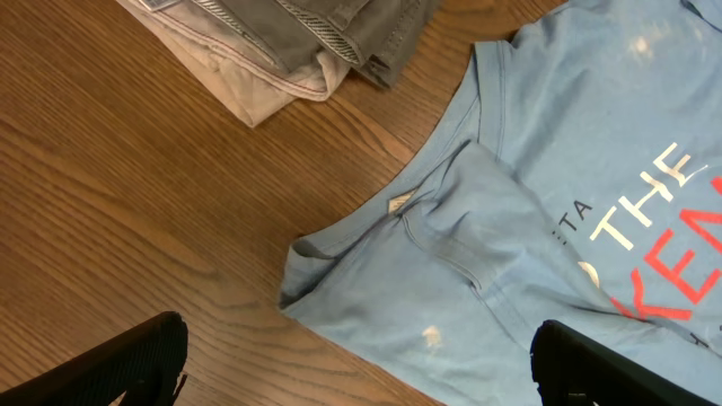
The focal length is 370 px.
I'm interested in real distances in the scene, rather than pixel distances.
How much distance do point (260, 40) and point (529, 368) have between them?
29.6 centimetres

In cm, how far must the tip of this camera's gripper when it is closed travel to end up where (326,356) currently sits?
20.6

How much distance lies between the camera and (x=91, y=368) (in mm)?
64

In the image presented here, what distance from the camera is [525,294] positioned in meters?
0.275

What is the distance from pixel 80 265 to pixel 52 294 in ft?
0.104

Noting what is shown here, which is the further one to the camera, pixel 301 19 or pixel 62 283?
pixel 62 283

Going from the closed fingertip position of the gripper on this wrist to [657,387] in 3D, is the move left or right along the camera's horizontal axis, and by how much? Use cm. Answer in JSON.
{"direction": "right", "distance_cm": 5.0}

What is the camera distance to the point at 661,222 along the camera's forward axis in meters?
0.277

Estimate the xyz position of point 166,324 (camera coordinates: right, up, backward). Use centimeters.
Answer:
(-4.6, -2.8, -8.6)

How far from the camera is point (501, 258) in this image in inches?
10.76

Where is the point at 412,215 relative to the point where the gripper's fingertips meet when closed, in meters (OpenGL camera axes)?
(0.038, 0.025, -0.177)

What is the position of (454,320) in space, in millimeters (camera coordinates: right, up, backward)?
(69, -89, -277)

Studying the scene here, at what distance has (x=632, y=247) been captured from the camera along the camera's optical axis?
278 millimetres

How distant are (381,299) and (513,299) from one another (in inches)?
3.91

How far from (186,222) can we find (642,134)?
351 mm

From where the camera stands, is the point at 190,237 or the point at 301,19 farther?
the point at 190,237

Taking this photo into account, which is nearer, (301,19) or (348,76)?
(301,19)

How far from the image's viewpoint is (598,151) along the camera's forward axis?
0.898ft

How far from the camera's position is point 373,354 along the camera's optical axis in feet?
0.913

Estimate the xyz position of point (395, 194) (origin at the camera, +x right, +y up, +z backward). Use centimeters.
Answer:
(2.5, 0.7, -27.6)

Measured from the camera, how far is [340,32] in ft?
0.606

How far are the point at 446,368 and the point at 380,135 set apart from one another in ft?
0.602

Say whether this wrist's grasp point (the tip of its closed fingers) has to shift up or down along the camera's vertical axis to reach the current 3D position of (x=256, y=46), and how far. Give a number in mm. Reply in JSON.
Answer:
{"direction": "up", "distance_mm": 124}

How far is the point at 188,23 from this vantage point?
0.809 feet

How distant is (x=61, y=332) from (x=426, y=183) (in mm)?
302
